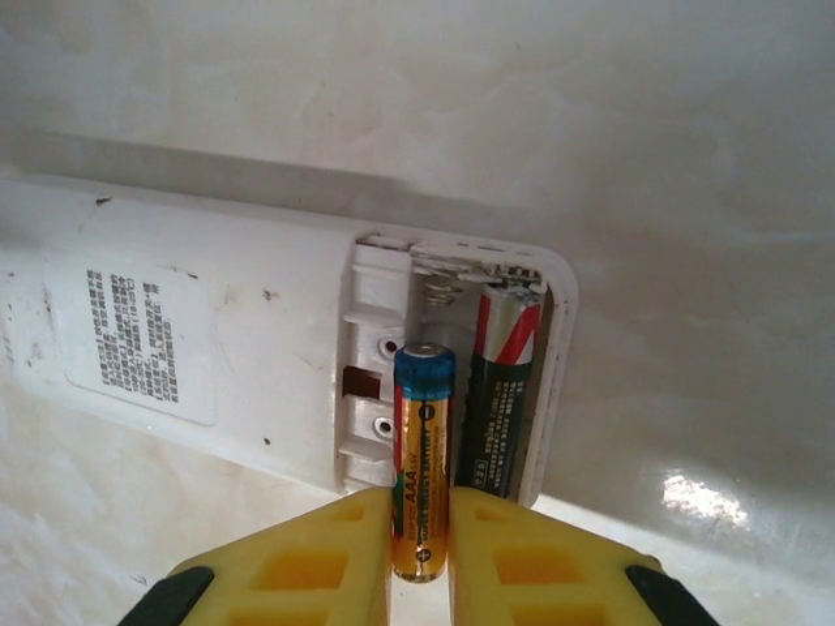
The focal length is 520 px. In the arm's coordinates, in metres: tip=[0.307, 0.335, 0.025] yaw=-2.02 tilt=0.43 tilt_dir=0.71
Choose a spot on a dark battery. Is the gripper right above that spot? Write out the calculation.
Dark battery: pixel (502, 393)
Spot straight below the gripper: (421, 512)
Error right in the image ≈ 0.014 m
Error up in the image ≈ 0.026 m
Image right, in the arm's axes = (cos(yaw), sin(yaw)) = (cos(-2.02), sin(-2.02)) = (-0.434, -0.901)
Image up, in the arm's axes = (-sin(yaw), cos(yaw)) = (0.901, -0.434)
Move = error right × image right + error up × image up = 0.014 × (-0.434, -0.901) + 0.026 × (0.901, -0.434) = (0.017, -0.024) m
New position = tip + move = (0.307, 0.335) + (0.017, -0.024) = (0.324, 0.311) m
Length of the move = √(0.017² + (-0.024)²) = 0.029 m
Lined up (within 0.02 m)? 0.029 ≥ 0.02, so no
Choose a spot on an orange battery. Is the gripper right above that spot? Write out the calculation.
Orange battery: pixel (424, 457)
Spot straight below the gripper: (421, 512)
Error right in the image ≈ 0.003 m
Error up in the image ≈ 0.015 m
Image right, in the arm's axes = (cos(yaw), sin(yaw)) = (cos(-2.02), sin(-2.02)) = (-0.434, -0.901)
Image up, in the arm's axes = (-sin(yaw), cos(yaw)) = (0.901, -0.434)
Move = error right × image right + error up × image up = 0.003 × (-0.434, -0.901) + 0.015 × (0.901, -0.434) = (0.012, -0.009) m
New position = tip + move = (0.307, 0.335) + (0.012, -0.009) = (0.319, 0.326) m
Length of the move = √(0.012² + (-0.009)²) = 0.015 m
Lined up (within 0.02 m)? 0.015 < 0.02, so yes
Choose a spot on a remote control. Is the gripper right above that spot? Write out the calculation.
Remote control: pixel (197, 339)
Spot straight below the gripper: (421, 512)
Error right in the image ≈ -0.043 m
Error up in the image ≈ 0.029 m
Image right, in the arm's axes = (cos(yaw), sin(yaw)) = (cos(-2.02), sin(-2.02)) = (-0.434, -0.901)
Image up, in the arm's axes = (-sin(yaw), cos(yaw)) = (0.901, -0.434)
Move = error right × image right + error up × image up = -0.043 × (-0.434, -0.901) + 0.029 × (0.901, -0.434) = (0.045, 0.026) m
New position = tip + move = (0.307, 0.335) + (0.045, 0.026) = (0.352, 0.361) m
Length of the move = √(0.045² + 0.026²) = 0.052 m
Lined up (within 0.02 m)? 0.052 ≥ 0.02, so no
